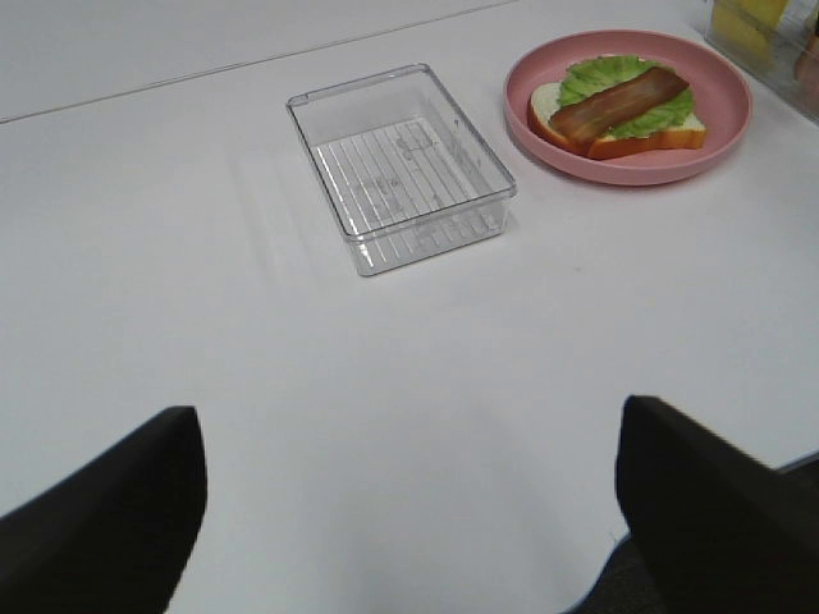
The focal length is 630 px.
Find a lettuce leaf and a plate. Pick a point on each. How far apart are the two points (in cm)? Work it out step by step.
Lettuce leaf: pixel (595, 76), depth ≈ 57.7 cm
Plate: pixel (718, 83), depth ≈ 57.3 cm
Offset across the image ≈ 10.9 cm
Depth offset = 57.7 − 57.3 = 0.4 cm
Straight-line distance = √(offset across the image² + depth offset²) = √(10.9² + 0.4²) = 10.9 cm
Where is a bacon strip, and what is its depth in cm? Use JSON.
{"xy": [581, 122], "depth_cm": 53.4}
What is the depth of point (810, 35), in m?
0.65
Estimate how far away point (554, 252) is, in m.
0.48
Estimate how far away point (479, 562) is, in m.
0.34
